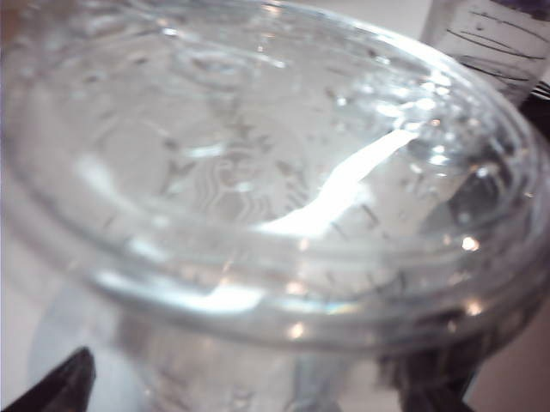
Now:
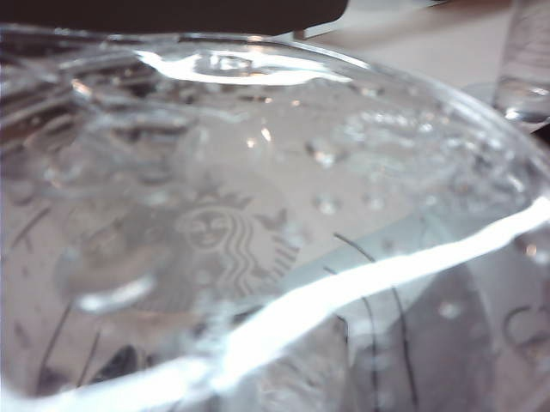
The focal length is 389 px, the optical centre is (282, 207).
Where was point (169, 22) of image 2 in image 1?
out of view
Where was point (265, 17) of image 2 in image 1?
out of view
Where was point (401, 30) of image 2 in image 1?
out of view
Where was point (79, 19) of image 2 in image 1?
out of view
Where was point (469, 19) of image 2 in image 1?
out of view
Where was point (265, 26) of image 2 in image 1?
out of view
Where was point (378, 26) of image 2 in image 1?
out of view
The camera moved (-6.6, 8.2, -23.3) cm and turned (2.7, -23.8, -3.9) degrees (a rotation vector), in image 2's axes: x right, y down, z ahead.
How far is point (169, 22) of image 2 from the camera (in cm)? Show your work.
In image 1: out of view, so can't triangulate
Depth: about 54.6 cm
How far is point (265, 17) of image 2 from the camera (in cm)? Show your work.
In image 1: out of view, so can't triangulate
Depth: about 62.0 cm
